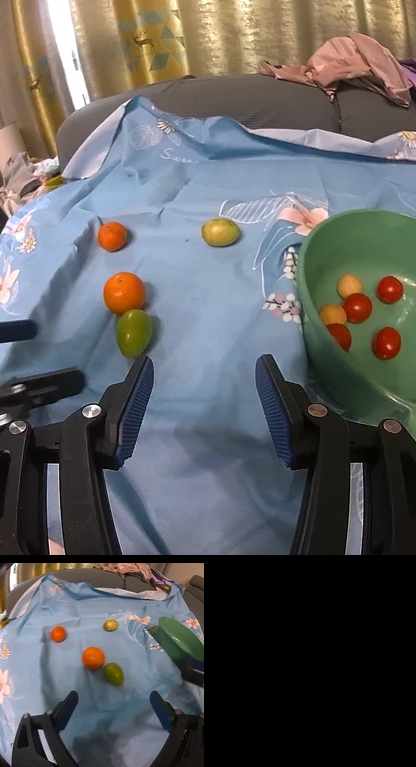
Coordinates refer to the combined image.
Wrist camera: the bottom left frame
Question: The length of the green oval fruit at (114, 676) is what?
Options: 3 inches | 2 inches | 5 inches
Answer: 2 inches

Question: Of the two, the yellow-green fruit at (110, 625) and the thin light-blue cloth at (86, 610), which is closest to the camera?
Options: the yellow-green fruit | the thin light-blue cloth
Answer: the yellow-green fruit

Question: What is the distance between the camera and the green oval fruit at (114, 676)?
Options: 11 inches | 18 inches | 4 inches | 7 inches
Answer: 7 inches

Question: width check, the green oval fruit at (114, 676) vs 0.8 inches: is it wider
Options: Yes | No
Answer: Yes

